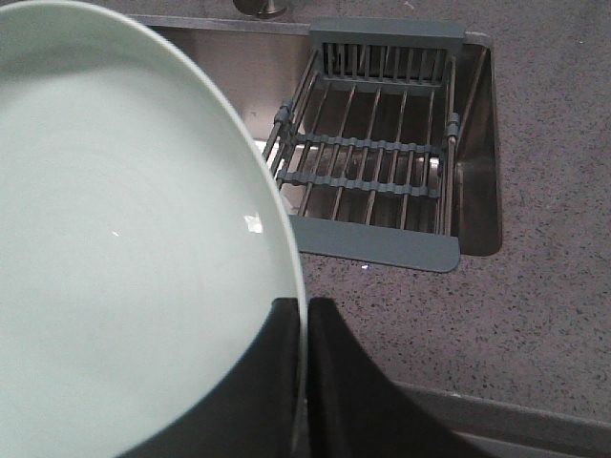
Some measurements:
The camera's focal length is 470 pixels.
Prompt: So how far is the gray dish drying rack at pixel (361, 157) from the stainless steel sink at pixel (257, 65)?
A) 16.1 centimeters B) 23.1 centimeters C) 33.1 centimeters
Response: B

